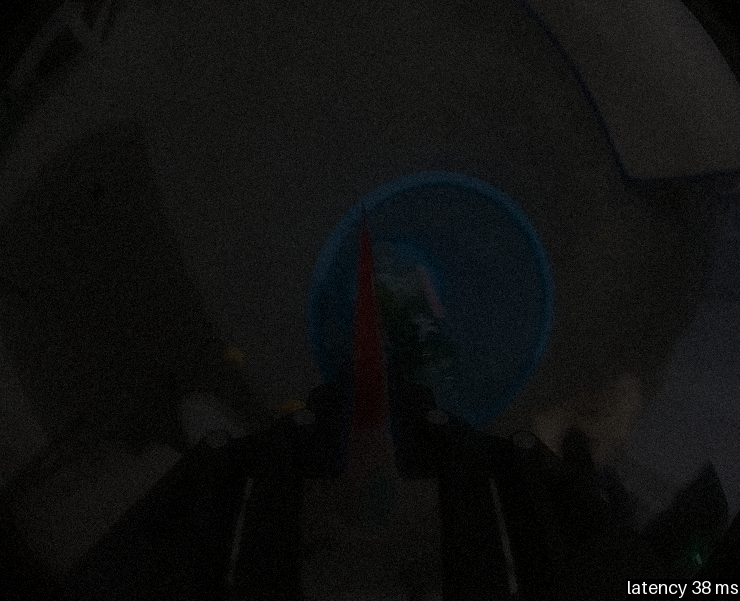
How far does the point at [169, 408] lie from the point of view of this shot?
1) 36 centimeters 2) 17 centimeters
1) 36 centimeters
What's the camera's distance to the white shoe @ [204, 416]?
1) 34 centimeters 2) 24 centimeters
1) 34 centimeters
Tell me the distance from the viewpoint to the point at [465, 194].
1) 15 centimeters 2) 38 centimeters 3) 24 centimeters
3) 24 centimeters
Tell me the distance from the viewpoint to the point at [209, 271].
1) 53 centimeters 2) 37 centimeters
2) 37 centimeters
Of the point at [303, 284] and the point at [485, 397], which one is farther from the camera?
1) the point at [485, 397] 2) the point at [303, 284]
2) the point at [303, 284]
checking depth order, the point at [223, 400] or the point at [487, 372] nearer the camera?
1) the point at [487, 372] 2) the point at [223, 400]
1) the point at [487, 372]
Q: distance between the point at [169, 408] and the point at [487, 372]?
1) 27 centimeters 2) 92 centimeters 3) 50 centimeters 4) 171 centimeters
3) 50 centimeters
